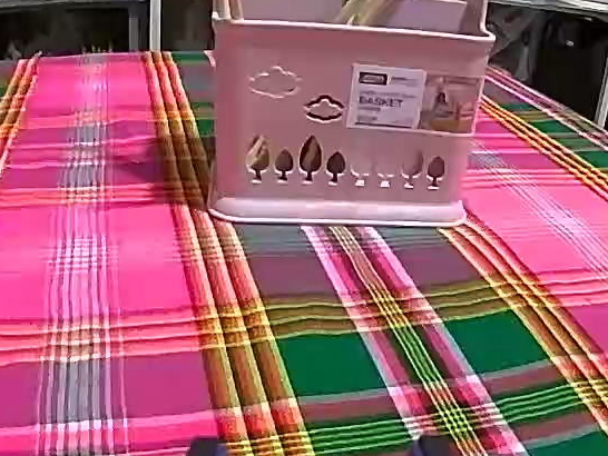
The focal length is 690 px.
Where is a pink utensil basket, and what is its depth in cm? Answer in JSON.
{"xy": [333, 125], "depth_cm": 34.9}
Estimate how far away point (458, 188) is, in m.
0.379
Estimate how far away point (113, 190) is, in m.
0.388
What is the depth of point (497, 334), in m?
0.295
